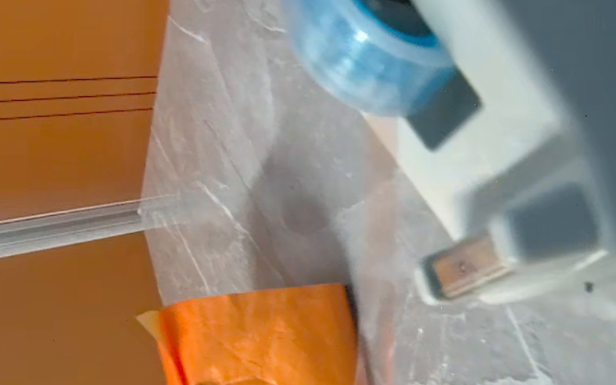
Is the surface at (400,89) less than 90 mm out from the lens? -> No.
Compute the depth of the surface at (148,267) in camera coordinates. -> 996 mm.
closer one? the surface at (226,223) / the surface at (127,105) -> The surface at (226,223).
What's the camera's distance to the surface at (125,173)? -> 888 mm.
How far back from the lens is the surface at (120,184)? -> 928 mm.
